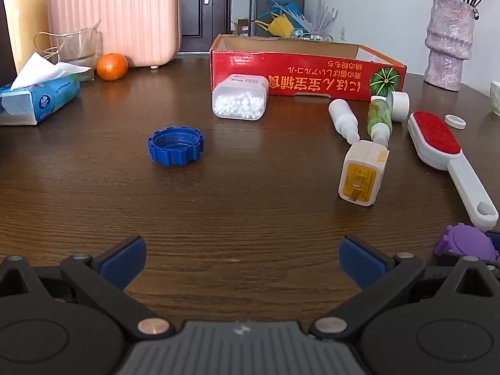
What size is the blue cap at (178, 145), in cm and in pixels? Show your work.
Actual span ≈ 5.2 cm
Opposite edges: (148, 146), (203, 145)
Apparent span = √((203 - 148)² + (146 - 145)²) = 55 px
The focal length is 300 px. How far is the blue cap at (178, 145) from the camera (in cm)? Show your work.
Depth = focal length × actual span / apparent span = 300 × 5.2 / 55 = 28.4 cm
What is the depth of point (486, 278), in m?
0.066
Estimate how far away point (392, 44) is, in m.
1.263
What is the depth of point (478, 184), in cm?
22.4
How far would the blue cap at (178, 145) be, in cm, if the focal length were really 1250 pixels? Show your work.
Depth = focal length × actual span / apparent span = 1250 × 5.2 / 55 = 118.2 cm
